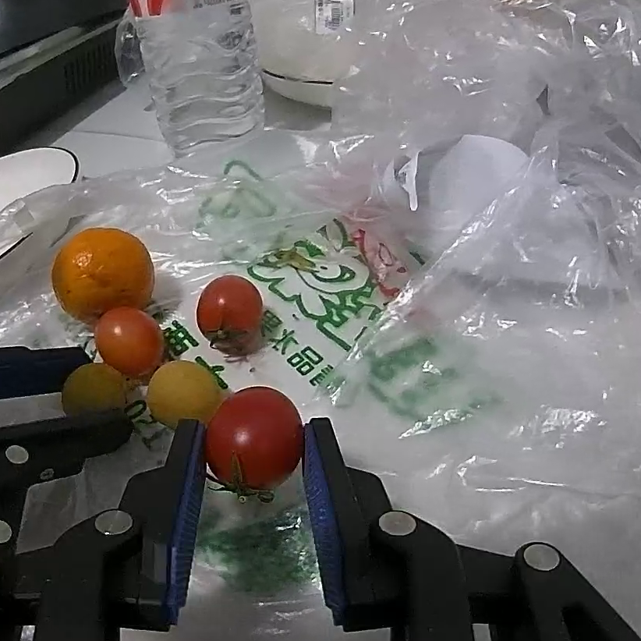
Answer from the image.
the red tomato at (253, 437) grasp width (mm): 25
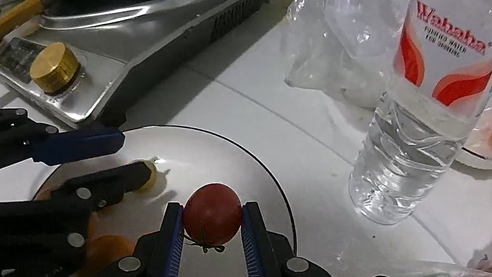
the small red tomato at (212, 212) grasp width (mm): 25
